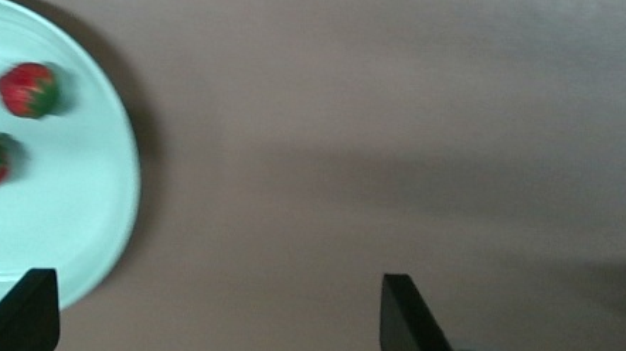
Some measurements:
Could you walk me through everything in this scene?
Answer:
A pale blue-green plate holding red strawberries with green tops is partly visible at the left edge, resting on a plain grayish-brown surface. Two dark gripper fingers poke in from the bottom of the view. The rest of the surface is empty, with some soft shadows on the right.
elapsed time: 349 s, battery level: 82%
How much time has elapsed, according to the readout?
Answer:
The elapsed time is 349 s.
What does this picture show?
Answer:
It shows a gripper's view of a mostly bare grayish-brown surface, with part of a pale plate of strawberries at the left.
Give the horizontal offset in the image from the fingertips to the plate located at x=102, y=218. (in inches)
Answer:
left by 3.1 inches
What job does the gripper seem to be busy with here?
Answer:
Possibly handling strawberries on a plate
